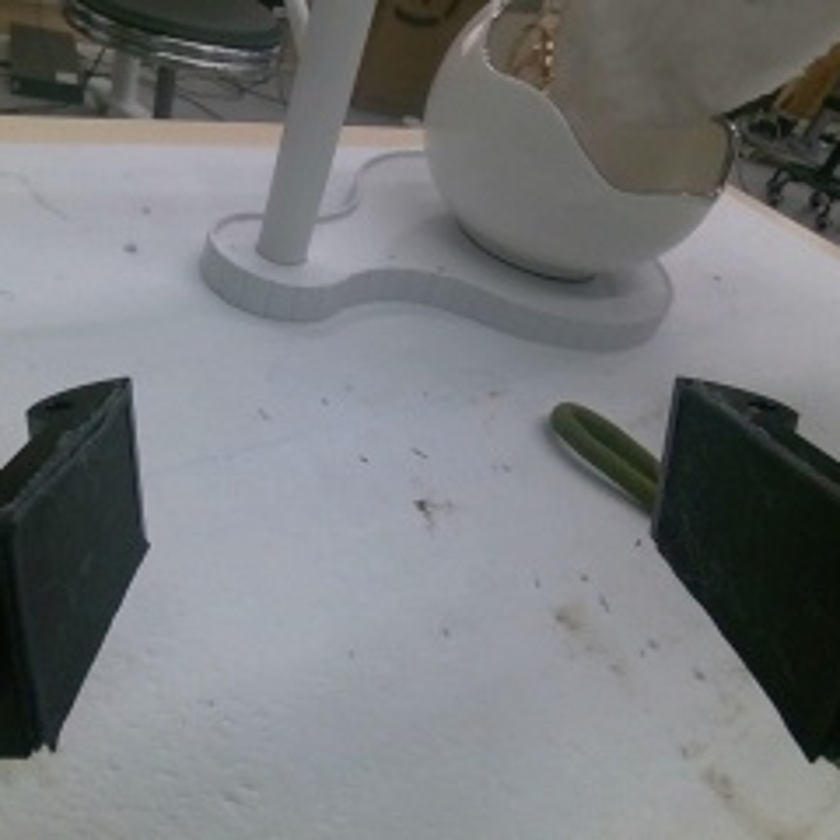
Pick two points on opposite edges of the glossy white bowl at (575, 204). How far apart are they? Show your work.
Physical span ~ 12.1 cm
Edge pixels: (433, 96), (686, 231)
Apparent span = sqrt((686 - 433)**2 + (231 - 96)**2) = 287 px
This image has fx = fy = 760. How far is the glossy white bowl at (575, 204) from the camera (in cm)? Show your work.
Depth = focal length * physical span / apparent span = 760 * 12.1 / 287 = 32.0 cm
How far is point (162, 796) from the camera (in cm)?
14.7
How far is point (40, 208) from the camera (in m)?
0.30
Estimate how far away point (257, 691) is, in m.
0.17
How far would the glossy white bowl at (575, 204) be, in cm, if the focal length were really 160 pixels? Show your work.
Depth = focal length * physical span / apparent span = 160 * 12.1 / 287 = 6.7 cm
